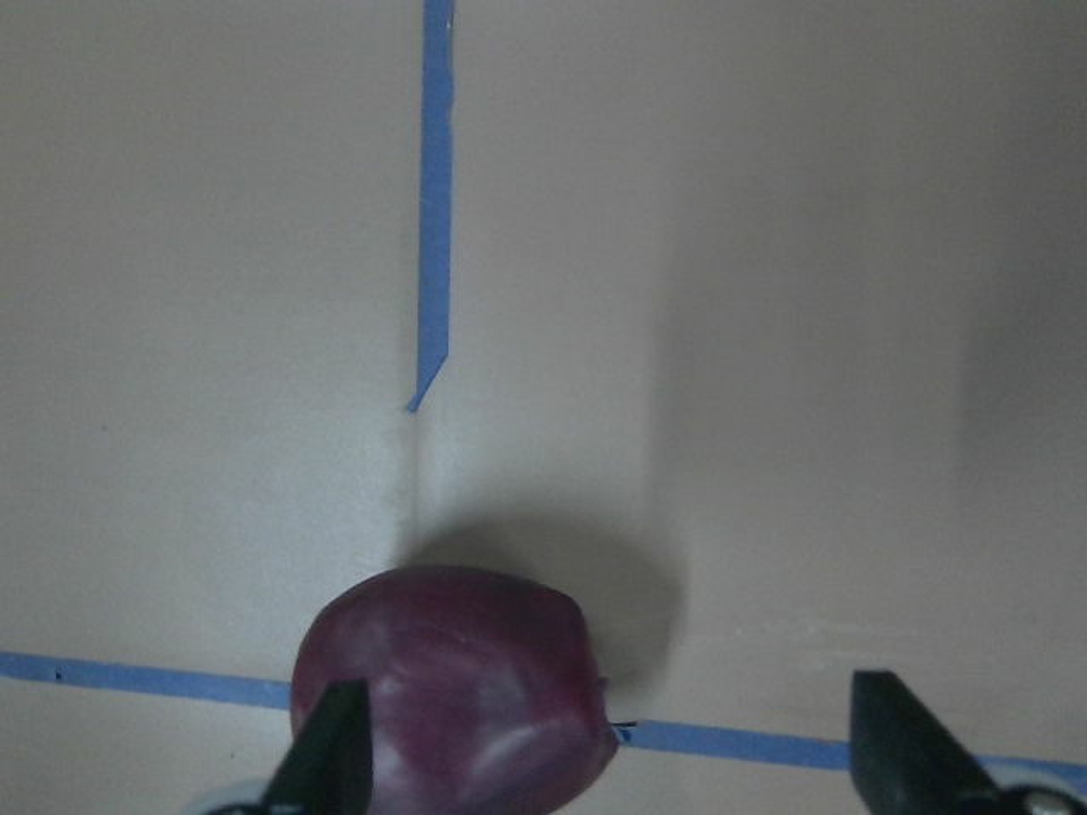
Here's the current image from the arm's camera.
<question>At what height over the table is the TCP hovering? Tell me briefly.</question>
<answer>I'd estimate 8.6 cm.</answer>
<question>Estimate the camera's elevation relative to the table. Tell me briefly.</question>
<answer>It's 23.8 cm up.</answer>
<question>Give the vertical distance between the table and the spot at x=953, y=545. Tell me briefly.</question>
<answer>Its height is 0.0 cm.</answer>
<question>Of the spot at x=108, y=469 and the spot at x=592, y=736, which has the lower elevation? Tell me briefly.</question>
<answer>It's the spot at x=108, y=469.</answer>
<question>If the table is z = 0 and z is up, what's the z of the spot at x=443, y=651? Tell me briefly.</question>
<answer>Its height is 5.4 cm.</answer>
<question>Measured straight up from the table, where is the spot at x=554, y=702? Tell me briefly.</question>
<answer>Its height is 5.5 cm.</answer>
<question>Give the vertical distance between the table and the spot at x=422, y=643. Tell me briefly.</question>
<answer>Its height is 5.3 cm.</answer>
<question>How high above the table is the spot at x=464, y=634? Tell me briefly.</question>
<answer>Its height is 5.1 cm.</answer>
